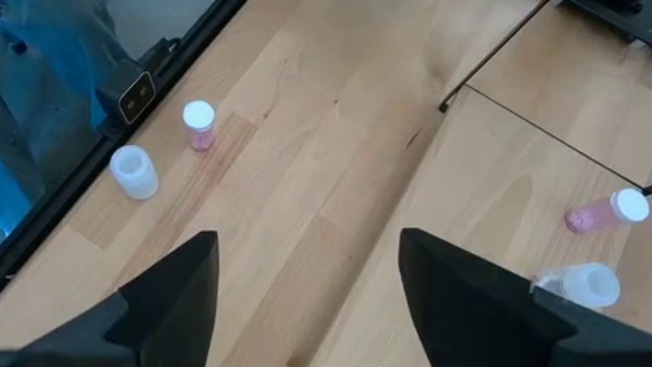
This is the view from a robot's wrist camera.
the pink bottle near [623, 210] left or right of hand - right
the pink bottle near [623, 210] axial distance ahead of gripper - 23 centimeters
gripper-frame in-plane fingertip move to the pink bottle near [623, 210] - right: 27 centimeters; down: 9 centimeters
